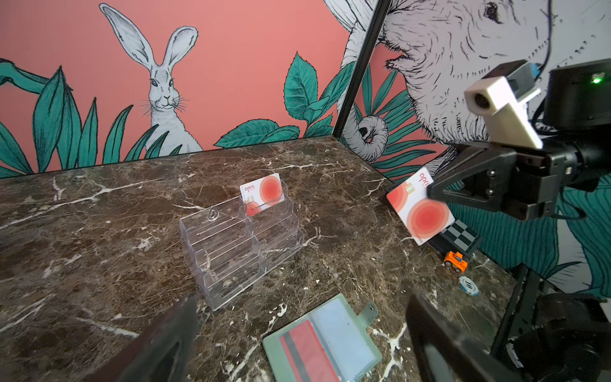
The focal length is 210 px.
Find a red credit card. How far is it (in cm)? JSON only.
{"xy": [308, 360], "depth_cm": 30.2}
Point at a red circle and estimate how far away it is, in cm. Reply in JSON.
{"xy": [429, 214], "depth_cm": 26.2}
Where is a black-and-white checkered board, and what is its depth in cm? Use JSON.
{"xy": [457, 232], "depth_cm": 55.9}
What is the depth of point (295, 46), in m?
0.648
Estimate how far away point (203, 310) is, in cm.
32.4
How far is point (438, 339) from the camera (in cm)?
7.4
